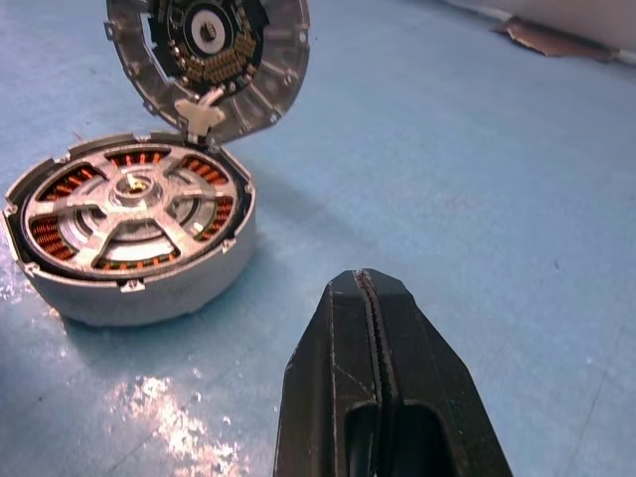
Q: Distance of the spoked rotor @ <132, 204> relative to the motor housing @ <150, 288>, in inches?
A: Roughly 1.6 in.
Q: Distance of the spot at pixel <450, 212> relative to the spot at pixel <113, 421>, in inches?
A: Roughly 8.4 in.
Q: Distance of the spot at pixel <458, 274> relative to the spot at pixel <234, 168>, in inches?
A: Roughly 5.2 in.
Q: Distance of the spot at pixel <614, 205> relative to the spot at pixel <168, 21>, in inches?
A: Roughly 12.1 in.
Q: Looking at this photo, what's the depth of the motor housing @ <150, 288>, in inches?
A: Looks like 5.8 in.
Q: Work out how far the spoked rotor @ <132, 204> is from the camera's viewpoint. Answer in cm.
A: Looks like 16.6 cm.
